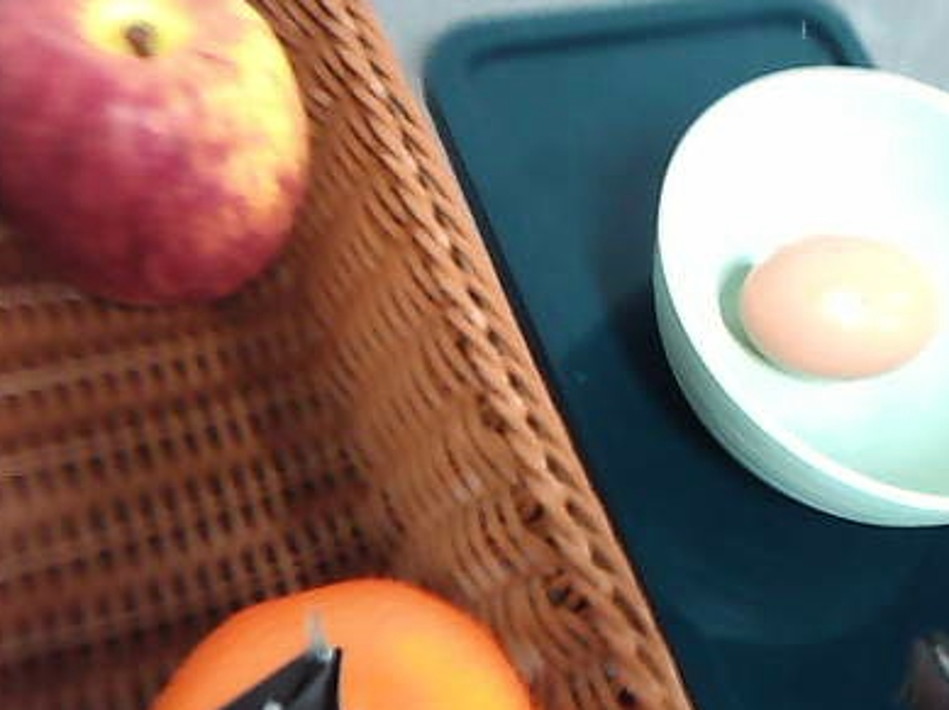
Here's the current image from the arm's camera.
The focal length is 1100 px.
- Which is closest to the camera between the egg and the red-yellow apple?
A) the egg
B) the red-yellow apple
- B) the red-yellow apple
- How wide should I open the fingers to get around the egg?
A) 2.4 inches
B) 1.5 inches
C) 0.9 inches
D) 3.9 inches
- A) 2.4 inches
